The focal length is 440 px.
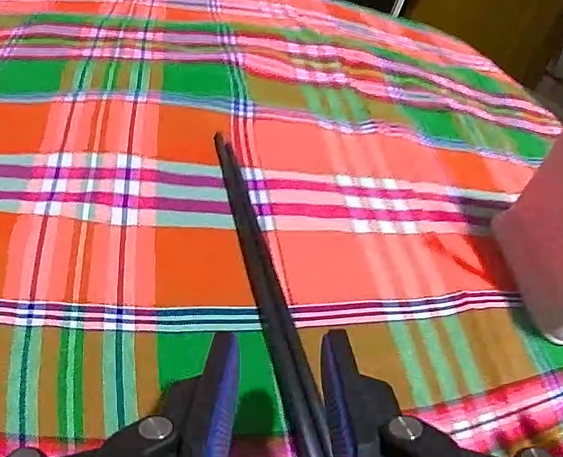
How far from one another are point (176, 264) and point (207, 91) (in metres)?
0.130

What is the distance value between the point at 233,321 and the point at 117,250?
0.187 ft

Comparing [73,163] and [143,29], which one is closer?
[73,163]

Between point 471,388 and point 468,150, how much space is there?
0.670 feet

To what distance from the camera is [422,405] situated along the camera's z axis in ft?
0.546

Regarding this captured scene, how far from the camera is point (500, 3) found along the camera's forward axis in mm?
1436

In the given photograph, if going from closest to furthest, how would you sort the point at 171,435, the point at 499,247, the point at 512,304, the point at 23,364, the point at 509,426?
1. the point at 171,435
2. the point at 23,364
3. the point at 509,426
4. the point at 512,304
5. the point at 499,247

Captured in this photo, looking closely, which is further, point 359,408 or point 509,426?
point 509,426

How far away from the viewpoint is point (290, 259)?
19.9 cm

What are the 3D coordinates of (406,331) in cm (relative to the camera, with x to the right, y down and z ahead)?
(5.7, 4.7, 19.0)

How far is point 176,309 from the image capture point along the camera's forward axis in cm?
16.7

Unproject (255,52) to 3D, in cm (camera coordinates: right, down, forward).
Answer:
(-1.9, -13.2, 31.2)

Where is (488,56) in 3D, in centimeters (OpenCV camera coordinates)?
(88.7, -73.9, 163.6)

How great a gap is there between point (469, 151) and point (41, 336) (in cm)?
31.0

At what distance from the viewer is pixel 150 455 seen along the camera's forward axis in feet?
0.233

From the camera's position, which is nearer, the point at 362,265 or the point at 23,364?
the point at 23,364

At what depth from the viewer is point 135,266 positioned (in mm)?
174

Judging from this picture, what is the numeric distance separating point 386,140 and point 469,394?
0.176 m

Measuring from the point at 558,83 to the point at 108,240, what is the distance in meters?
3.851

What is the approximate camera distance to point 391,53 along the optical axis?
0.395 meters

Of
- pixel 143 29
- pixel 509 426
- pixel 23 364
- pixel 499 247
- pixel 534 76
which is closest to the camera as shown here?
pixel 23 364

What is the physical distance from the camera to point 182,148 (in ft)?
0.741

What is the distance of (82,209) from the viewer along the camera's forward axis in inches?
7.19
